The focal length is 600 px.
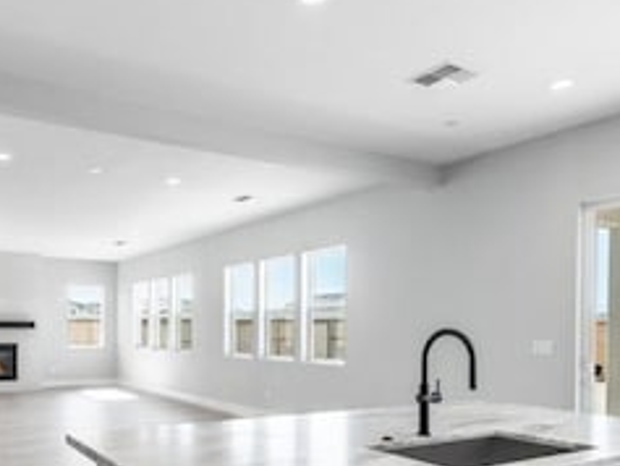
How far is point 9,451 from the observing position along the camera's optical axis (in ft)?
18.4

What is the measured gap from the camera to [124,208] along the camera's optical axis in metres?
7.74

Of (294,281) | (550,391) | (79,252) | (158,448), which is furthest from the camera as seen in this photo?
(79,252)

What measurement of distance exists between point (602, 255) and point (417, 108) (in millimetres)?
1977

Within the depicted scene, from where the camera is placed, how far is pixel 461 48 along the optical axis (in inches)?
149

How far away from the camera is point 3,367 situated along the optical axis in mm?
10802

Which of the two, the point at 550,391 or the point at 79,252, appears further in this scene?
the point at 79,252

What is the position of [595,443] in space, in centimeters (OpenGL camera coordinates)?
(101, -79, -226)

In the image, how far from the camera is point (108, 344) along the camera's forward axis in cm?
1264

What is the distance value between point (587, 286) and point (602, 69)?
1734 mm

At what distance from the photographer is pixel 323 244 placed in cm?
788

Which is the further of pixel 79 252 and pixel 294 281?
pixel 79 252

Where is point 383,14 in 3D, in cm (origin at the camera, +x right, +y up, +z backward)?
(31, 105, -334)

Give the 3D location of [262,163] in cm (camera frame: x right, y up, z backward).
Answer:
(-49, 56, -559)

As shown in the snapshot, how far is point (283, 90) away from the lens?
13.9ft

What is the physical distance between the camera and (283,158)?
17.1ft

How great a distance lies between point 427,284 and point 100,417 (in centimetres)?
492

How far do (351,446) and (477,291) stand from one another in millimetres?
4032

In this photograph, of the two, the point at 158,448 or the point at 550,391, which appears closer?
the point at 158,448

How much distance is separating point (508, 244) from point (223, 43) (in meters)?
3.24

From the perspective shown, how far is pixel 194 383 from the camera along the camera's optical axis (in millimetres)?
9906

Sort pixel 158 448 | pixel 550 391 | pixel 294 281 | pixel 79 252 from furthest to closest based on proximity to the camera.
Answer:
pixel 79 252, pixel 294 281, pixel 550 391, pixel 158 448

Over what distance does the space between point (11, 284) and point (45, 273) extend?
0.90m
